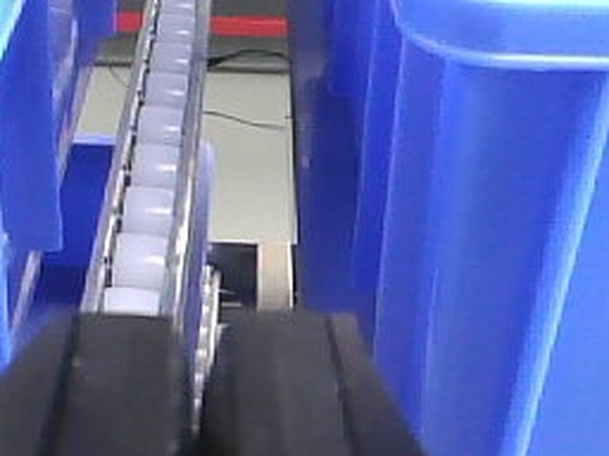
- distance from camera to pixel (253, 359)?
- 0.106 metres
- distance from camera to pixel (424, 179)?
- 0.285 metres
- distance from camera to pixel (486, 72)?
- 0.255 metres
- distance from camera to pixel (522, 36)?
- 0.243 metres
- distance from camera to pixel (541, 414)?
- 0.317 metres
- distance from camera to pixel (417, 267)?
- 0.304 metres
